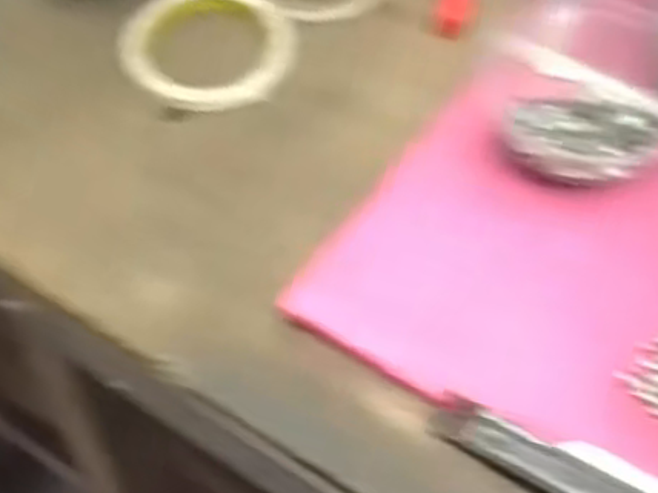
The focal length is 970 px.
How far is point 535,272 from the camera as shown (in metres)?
0.495

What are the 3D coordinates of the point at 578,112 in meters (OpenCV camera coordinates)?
(0.132, -0.069, 0.548)

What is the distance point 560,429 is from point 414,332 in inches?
3.20

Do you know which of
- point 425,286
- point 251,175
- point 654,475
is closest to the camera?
point 654,475

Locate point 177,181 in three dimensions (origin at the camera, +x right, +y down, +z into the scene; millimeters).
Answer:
(-86, -35, 544)

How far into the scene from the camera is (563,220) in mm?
510

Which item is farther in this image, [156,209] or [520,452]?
[156,209]

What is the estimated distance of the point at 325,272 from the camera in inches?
19.08

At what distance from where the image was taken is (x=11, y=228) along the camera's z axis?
507mm

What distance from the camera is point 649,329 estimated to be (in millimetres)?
478

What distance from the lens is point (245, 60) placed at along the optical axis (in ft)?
1.959

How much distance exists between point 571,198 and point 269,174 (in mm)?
163

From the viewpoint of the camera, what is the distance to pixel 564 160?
51.5cm

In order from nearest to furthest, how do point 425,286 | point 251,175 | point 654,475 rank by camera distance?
point 654,475 < point 425,286 < point 251,175

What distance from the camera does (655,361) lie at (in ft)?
1.535

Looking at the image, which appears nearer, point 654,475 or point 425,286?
point 654,475

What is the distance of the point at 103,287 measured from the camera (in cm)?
49.7

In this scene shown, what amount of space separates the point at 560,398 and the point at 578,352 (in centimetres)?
2.7

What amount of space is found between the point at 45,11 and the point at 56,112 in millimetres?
89

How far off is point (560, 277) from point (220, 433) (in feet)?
0.613

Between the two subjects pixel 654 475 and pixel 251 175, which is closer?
pixel 654 475

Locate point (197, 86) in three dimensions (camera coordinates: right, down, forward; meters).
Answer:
(-0.079, -0.093, 0.586)

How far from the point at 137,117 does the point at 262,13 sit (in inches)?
4.09
